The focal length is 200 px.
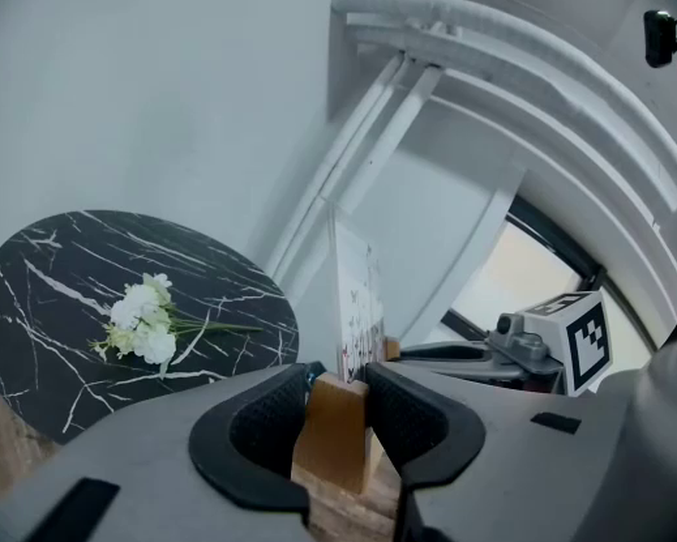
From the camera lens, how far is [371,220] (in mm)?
977

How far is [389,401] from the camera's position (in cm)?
8.9

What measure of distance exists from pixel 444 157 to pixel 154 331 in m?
1.218

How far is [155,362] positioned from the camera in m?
0.211

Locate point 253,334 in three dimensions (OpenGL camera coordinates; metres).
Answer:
(-0.194, -0.149, -0.420)

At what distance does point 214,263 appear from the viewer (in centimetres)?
57.9

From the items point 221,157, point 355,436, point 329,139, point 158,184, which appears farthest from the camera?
point 329,139

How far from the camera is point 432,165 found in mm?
872

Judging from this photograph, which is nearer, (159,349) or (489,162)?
(159,349)

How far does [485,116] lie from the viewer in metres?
0.753

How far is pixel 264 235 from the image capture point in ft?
3.782

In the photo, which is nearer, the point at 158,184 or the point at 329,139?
the point at 158,184

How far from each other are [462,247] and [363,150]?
64.0 centimetres

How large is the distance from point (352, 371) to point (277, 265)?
35.33 inches

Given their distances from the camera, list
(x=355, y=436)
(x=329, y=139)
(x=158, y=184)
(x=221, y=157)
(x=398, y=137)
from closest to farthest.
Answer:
(x=355, y=436)
(x=158, y=184)
(x=221, y=157)
(x=398, y=137)
(x=329, y=139)

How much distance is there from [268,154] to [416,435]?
108.7 cm

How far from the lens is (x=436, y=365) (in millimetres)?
135

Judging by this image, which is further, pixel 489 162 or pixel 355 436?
pixel 489 162

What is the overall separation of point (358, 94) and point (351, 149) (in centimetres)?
56.1

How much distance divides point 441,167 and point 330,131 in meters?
0.658

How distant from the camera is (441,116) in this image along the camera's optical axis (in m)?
0.831

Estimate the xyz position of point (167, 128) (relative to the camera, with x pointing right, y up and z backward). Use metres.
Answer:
(-0.565, 0.477, -0.435)

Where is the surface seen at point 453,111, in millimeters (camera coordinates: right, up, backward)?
(630, 854, -808)
